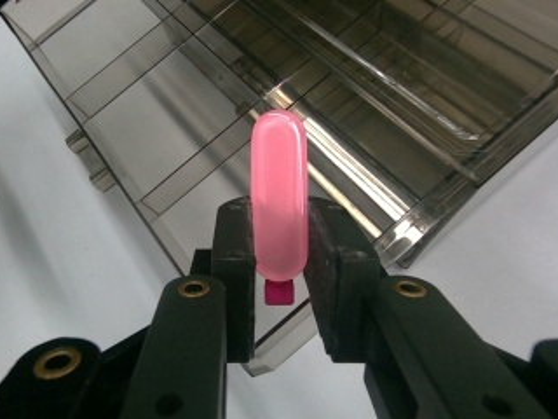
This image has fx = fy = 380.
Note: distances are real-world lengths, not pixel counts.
I'm wondering how far point (4, 400) is from point (321, 194).
About 7.6 in.

Point to the small pink rounded plastic capsule.
(279, 198)

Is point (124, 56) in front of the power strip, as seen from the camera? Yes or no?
I can't see the power strip here.

what is distance of point (339, 248) to the camera
About 3.0 in.

